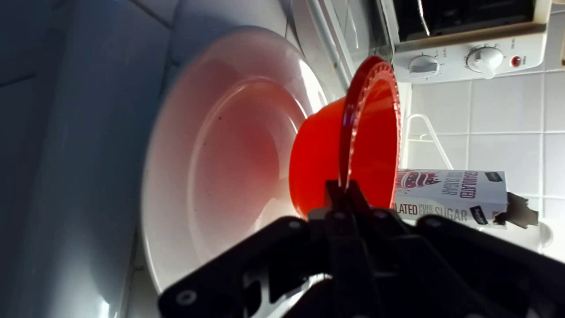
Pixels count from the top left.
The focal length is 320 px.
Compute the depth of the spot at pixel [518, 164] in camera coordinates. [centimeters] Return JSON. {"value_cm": 59.3}
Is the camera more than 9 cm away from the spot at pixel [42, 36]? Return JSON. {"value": true}
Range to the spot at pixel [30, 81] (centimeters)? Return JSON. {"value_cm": 13.1}
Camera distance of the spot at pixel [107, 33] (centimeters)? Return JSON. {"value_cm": 15.0}
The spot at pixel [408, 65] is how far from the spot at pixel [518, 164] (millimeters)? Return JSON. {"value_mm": 309}
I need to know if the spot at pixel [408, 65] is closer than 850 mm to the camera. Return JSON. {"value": true}
